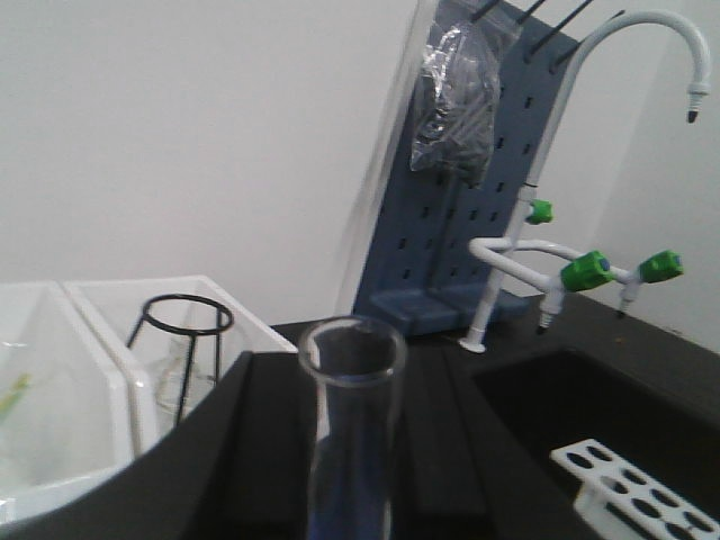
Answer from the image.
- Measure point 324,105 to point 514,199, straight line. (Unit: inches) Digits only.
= 19.5
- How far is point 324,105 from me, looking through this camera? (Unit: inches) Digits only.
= 28.9
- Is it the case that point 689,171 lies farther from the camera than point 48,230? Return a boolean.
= true
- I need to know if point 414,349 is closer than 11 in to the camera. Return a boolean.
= true
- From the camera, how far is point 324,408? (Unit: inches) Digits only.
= 3.7
